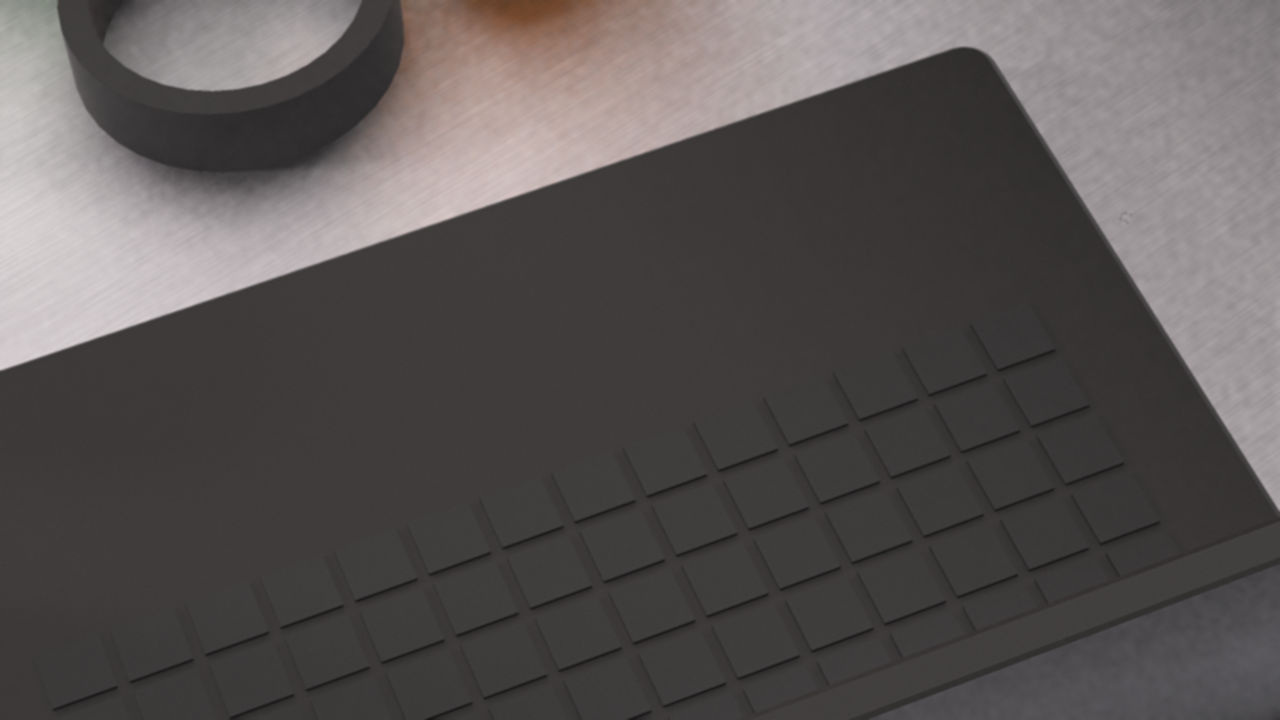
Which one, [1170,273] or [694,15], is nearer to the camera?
[1170,273]

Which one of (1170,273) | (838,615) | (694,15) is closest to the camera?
(838,615)

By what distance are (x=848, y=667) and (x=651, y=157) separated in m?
0.166

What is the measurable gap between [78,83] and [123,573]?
6.44 inches

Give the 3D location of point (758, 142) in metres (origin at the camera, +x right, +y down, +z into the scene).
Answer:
(0.031, -0.058, 0.919)

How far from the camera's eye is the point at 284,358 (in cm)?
88.2

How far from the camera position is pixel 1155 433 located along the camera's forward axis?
857mm

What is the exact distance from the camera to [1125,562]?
2.734 feet

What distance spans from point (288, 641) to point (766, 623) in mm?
114

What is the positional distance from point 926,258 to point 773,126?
0.060 metres

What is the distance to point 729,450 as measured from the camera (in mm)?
858

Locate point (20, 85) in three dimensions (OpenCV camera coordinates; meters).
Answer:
(-0.171, -0.076, 0.958)

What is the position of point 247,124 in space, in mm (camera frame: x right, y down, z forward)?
(-104, -63, 921)

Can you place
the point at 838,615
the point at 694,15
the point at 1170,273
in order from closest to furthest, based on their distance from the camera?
the point at 838,615
the point at 1170,273
the point at 694,15

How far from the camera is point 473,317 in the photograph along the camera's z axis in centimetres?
88.8

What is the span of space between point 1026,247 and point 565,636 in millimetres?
165

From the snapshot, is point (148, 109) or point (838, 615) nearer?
point (838, 615)

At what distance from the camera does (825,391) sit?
0.868 meters

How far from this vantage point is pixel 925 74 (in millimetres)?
930

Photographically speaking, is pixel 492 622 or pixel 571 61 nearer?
pixel 492 622

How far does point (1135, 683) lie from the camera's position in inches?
26.77

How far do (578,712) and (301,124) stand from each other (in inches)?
7.86

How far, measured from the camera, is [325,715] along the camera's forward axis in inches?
32.18
